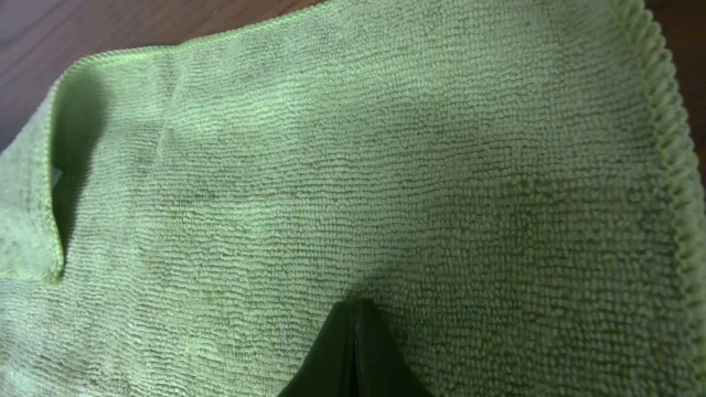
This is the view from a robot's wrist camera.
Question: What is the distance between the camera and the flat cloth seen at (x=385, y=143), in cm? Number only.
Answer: 10

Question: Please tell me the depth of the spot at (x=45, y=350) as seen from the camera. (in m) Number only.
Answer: 0.14

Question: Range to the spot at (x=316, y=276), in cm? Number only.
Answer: 10

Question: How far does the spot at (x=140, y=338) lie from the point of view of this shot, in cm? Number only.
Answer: 12

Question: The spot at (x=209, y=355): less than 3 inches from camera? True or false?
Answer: false

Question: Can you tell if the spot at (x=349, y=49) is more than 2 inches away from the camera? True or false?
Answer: true

